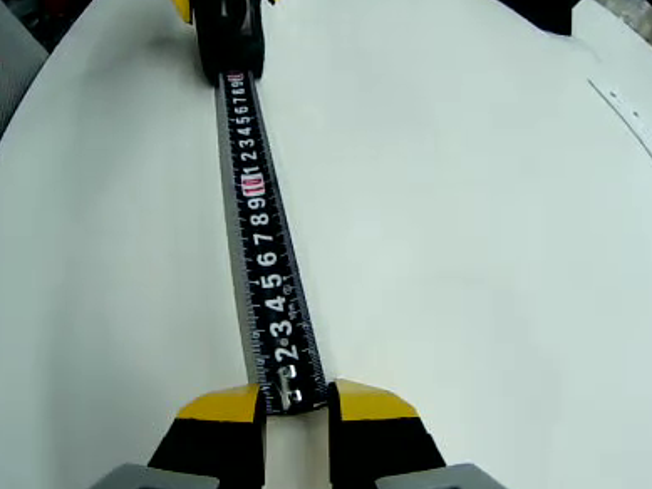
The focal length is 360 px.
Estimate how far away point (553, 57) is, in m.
0.285
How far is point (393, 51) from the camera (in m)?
0.263
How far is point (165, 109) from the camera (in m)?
0.224
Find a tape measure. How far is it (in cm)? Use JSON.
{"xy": [279, 330], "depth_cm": 13.0}
